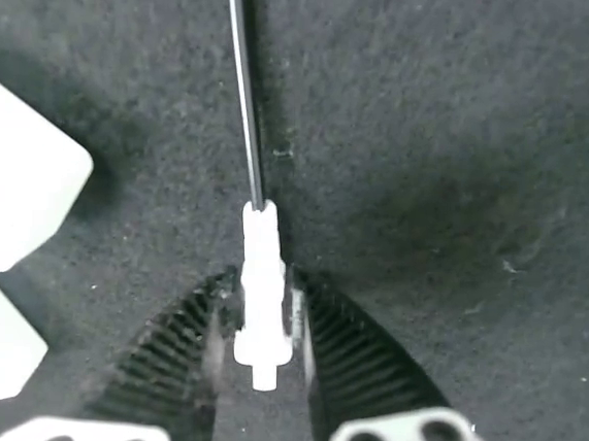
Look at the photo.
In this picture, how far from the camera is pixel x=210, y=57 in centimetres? 9.7
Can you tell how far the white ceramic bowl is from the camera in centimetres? not found
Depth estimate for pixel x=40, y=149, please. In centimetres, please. 9.9
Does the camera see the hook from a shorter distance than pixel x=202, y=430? not in this picture
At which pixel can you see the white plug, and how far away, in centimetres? x=260, y=247, 11.2 cm
